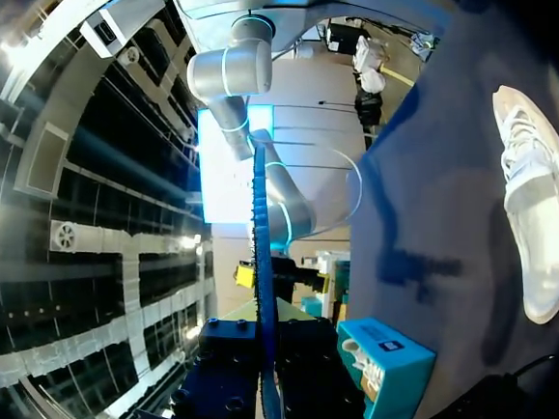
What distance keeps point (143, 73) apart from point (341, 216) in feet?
17.27

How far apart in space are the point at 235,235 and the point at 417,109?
6.948 ft

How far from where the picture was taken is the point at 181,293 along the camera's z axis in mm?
5428

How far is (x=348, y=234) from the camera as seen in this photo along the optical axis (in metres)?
2.24

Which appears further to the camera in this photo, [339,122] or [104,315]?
[104,315]

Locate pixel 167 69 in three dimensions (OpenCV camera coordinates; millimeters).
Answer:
(-2932, -3883, 3933)

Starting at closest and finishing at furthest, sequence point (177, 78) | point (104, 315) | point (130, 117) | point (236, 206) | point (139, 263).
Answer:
1. point (236, 206)
2. point (104, 315)
3. point (130, 117)
4. point (139, 263)
5. point (177, 78)

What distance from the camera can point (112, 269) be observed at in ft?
10.26

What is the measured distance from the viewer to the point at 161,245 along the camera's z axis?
187.52 inches

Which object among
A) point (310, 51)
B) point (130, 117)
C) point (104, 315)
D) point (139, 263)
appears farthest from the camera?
point (139, 263)

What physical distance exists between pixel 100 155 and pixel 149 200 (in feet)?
5.81

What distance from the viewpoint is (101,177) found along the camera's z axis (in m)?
2.87

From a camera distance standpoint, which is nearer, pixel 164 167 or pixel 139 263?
pixel 139 263

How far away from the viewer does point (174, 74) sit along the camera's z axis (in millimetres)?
4242

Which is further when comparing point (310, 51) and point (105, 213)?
point (105, 213)

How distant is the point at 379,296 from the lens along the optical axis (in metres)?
0.59

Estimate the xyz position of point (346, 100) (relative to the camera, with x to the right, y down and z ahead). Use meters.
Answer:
(0.854, -1.381, 2.233)

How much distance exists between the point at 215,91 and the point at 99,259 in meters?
4.42

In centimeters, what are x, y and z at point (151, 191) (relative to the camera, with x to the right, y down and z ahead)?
(-316.7, -48.7, 433.9)

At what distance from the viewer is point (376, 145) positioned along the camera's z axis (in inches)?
26.67

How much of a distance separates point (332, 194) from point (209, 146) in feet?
4.50

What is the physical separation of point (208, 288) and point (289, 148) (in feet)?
20.26

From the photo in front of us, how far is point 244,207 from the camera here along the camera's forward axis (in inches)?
70.59
